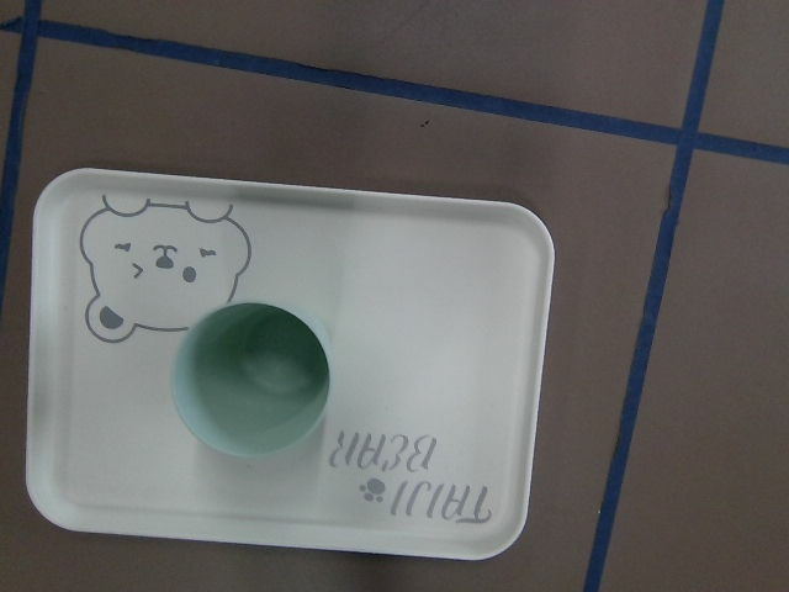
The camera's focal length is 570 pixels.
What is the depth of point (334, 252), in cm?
34.9
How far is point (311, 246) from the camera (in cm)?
34.8
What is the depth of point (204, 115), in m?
0.341
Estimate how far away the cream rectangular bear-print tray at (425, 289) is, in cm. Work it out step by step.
Actual size ≈ 31.1 cm
Edge pixels: (30, 345), (539, 386)
Size in pixels = √((539 − 30)² + (386 − 345)²) = 511 px
Depth = focal length × actual size / size in pixels = 570 × 31.1 / 511 = 34.7 cm
